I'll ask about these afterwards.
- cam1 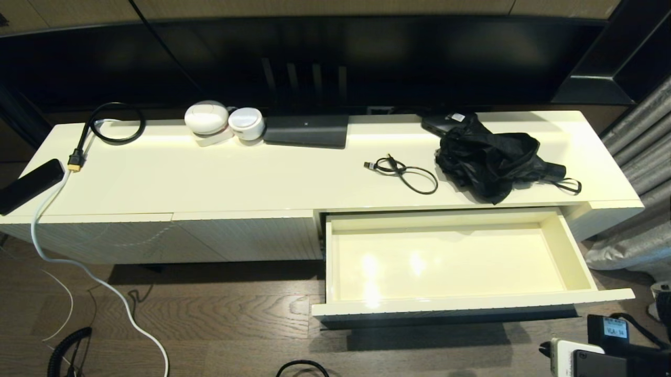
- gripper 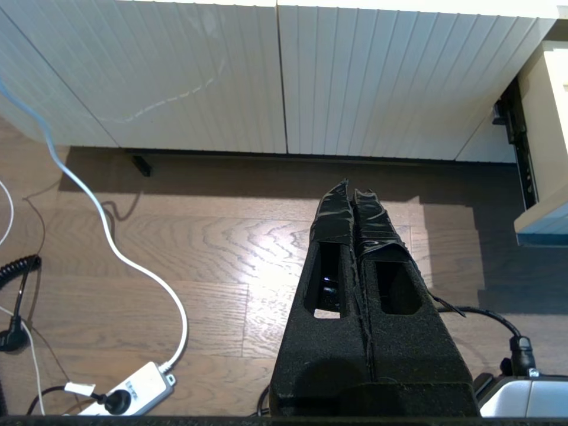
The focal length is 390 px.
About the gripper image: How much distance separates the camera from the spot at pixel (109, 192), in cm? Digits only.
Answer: 83.3
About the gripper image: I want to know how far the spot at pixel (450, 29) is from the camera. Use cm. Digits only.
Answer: 41.5
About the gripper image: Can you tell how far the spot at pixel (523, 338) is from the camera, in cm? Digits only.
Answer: 48.0
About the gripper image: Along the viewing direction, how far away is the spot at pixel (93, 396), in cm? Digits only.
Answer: 66.1
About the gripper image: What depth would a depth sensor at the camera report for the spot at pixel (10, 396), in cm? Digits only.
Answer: 71.3
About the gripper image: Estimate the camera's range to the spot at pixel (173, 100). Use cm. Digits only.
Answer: 57.5
